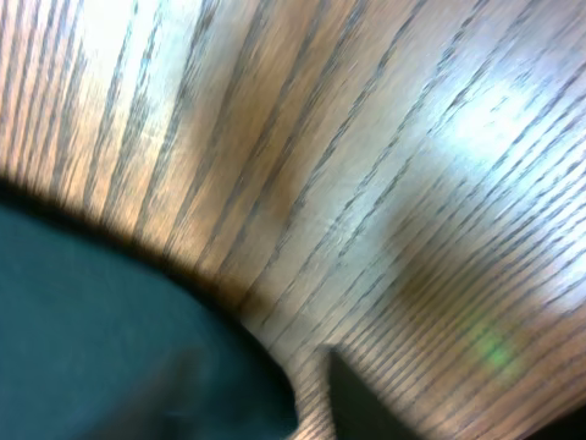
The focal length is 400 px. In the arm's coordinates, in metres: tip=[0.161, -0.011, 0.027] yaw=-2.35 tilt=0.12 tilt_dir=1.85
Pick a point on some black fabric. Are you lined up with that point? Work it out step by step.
Black fabric: pixel (42, 341)
Going straight down, the gripper lands at: (263, 269)
Gap right in the image ≈ -0.084 m
Gap up in the image ≈ -0.039 m
Image right, in the arm's axes = (cos(yaw), sin(yaw)) = (cos(-2.35), sin(-2.35)) = (-0.703, -0.711)
Image up, in the arm's axes = (-sin(yaw), cos(yaw)) = (0.711, -0.703)
Move = gap right · image right + gap up · image up = -0.084 · (-0.703, -0.711) + (-0.039) · (0.711, -0.703) = (0.031, 0.087) m
New position = tip + move = (0.161, -0.011) + (0.031, 0.087) = (0.192, 0.076) m
Distance to move = √(0.031² + 0.087²) = 0.092 m
Lined up (within 0.02 m)? 0.092 ≥ 0.02, so no
